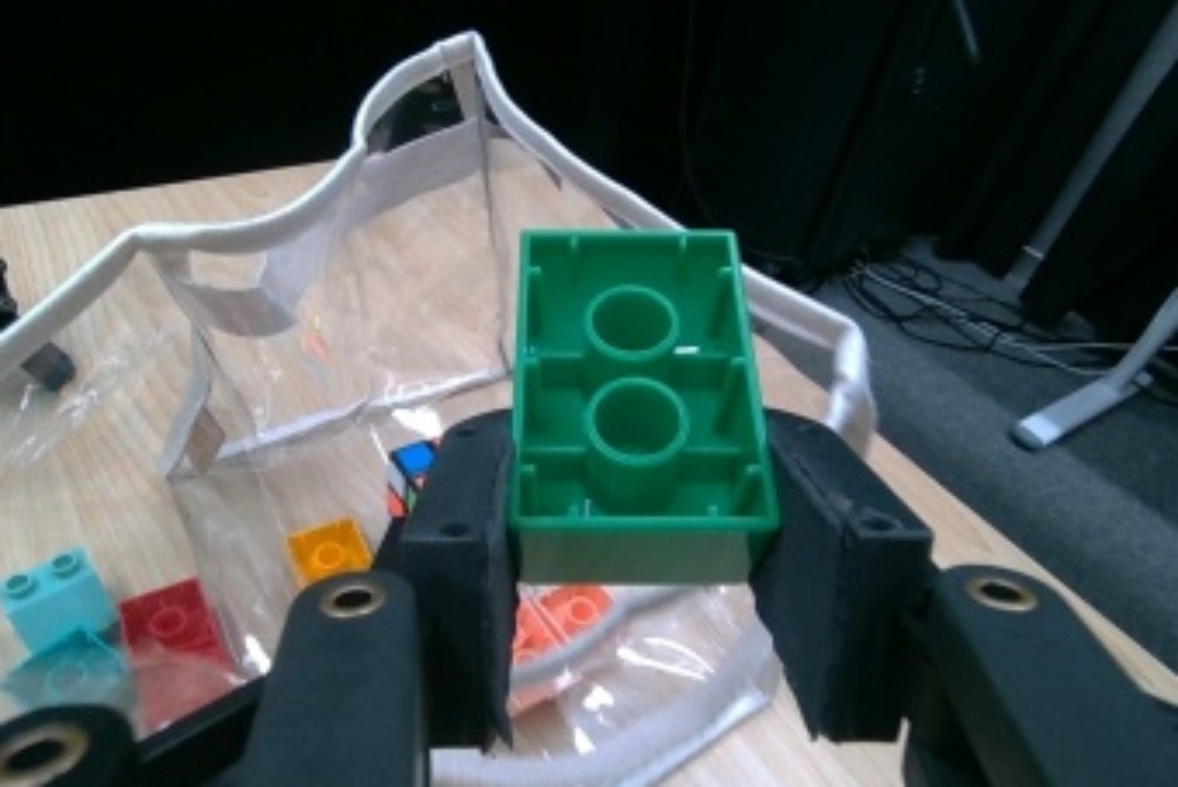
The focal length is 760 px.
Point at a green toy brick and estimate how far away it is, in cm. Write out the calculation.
Pixel: (635, 407)
Edges: (644, 230), (644, 584)
Size in the image = 584 − 230 = 354 px
Actual size ≈ 4.7 cm
Distance from the camera = focal length × actual size / size in the image = 760 × 4.7 / 354 = 10.1 cm
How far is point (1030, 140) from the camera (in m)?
1.786
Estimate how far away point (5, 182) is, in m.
0.907
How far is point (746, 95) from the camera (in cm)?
146.0
